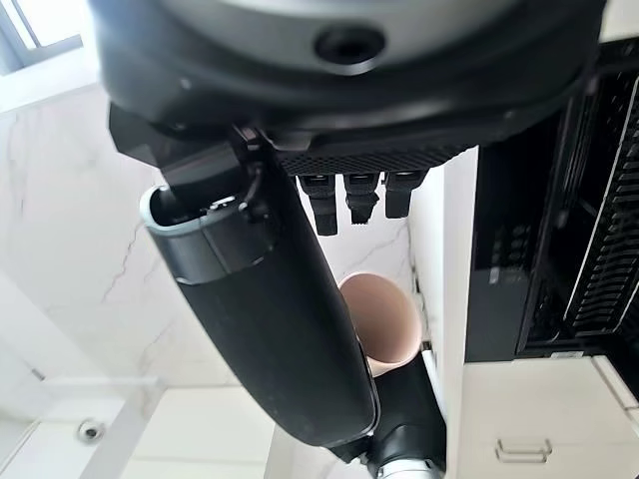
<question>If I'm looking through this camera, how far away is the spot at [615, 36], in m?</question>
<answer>About 0.312 meters from the camera.</answer>
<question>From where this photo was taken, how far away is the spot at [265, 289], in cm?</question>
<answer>Depth: 7.1 centimeters.</answer>
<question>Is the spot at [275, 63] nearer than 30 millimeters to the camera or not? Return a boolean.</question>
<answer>false</answer>
